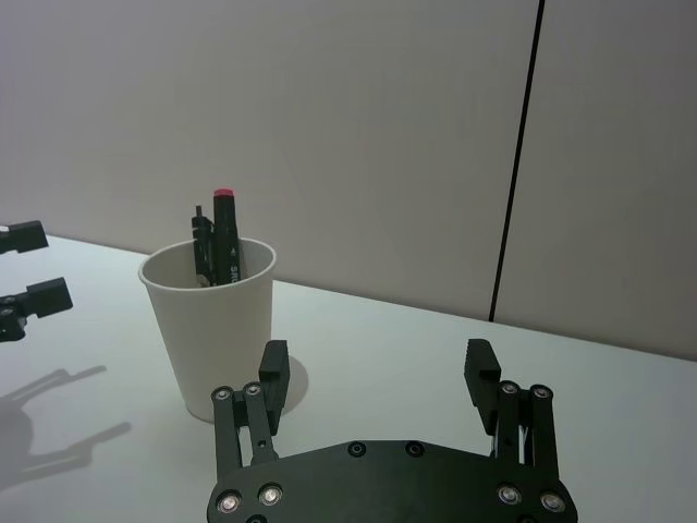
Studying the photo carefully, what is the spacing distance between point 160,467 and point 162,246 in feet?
1.210

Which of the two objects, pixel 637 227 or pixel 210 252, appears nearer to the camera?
pixel 210 252

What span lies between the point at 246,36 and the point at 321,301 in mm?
280

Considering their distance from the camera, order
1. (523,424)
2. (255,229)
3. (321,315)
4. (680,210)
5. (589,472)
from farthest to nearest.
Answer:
(255,229), (321,315), (680,210), (589,472), (523,424)

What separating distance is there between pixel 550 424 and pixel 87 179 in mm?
630

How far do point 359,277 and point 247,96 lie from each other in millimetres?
226

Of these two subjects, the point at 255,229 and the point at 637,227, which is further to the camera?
the point at 255,229

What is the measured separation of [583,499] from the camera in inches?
10.00

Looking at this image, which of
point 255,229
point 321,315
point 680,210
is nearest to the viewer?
point 680,210

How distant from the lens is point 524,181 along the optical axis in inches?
14.88

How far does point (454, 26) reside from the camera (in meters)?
0.350

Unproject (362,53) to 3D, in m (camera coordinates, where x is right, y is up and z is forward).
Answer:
(0.010, 0.188, 0.385)

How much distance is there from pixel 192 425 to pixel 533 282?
32.3 cm

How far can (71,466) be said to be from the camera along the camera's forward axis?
26.7 centimetres

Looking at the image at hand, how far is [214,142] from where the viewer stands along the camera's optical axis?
0.481m

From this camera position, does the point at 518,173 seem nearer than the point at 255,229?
Yes

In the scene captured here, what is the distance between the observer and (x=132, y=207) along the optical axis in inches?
22.35

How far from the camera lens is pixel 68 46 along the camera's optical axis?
0.500 metres

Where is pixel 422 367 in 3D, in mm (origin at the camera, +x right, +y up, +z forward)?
(61, -91, 367)

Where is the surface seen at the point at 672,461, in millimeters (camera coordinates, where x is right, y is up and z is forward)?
(214, -133, 282)

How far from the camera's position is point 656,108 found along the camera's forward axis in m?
0.322

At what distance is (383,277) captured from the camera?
1.542 feet

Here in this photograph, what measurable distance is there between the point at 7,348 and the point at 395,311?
14.43 inches
